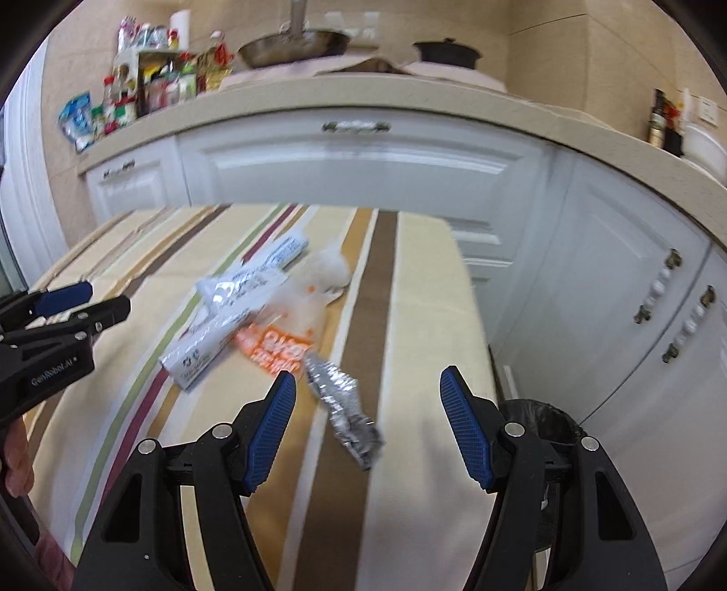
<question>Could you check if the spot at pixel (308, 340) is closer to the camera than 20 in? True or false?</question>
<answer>True.</answer>
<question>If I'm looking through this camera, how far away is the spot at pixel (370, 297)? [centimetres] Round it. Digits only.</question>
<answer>24</answer>
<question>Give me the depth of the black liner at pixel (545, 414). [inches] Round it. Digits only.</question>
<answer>15</answer>
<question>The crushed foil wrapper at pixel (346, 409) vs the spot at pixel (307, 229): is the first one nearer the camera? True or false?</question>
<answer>True.</answer>
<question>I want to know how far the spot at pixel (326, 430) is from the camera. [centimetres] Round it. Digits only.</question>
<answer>15</answer>
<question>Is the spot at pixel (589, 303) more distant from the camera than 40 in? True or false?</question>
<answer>False.</answer>
